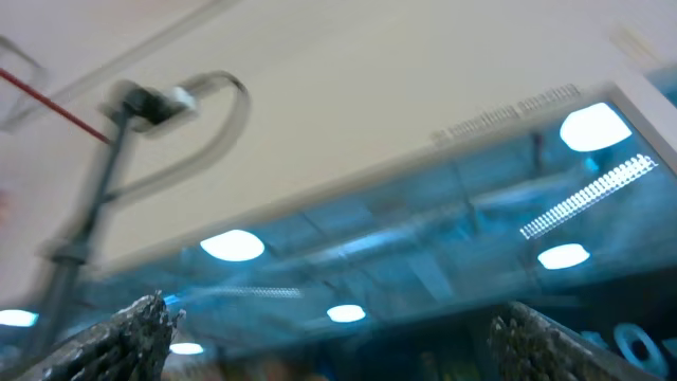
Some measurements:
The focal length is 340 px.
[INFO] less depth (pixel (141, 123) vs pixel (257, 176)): pixel (141, 123)
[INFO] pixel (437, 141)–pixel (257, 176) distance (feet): 2.2
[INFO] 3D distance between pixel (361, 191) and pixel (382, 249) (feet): 3.2
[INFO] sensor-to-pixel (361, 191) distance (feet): 3.8
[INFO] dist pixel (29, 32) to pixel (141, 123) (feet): 7.4
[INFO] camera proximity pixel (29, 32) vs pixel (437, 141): pixel (437, 141)
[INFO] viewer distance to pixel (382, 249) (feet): 6.8
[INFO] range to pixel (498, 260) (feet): 6.4
